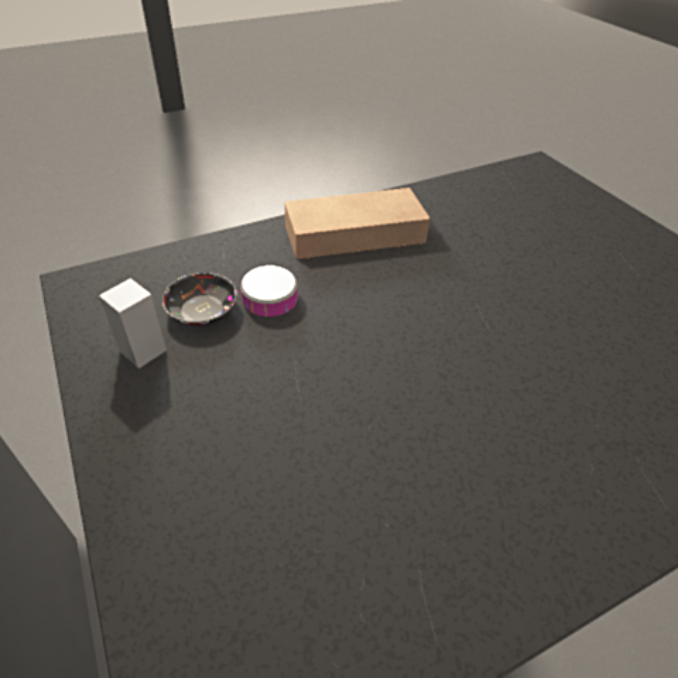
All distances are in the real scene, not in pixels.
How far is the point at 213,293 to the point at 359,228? 26.1 cm
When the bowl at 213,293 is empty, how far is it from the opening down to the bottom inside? 2.7 cm
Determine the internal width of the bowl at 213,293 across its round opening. 10.6 cm
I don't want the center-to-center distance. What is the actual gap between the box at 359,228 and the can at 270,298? 6.7 cm
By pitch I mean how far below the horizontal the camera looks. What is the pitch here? 46 degrees
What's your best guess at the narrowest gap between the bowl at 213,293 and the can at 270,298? 0.8 cm
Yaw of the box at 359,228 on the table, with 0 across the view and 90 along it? 14 degrees
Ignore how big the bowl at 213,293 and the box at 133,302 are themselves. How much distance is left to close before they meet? 3.3 cm
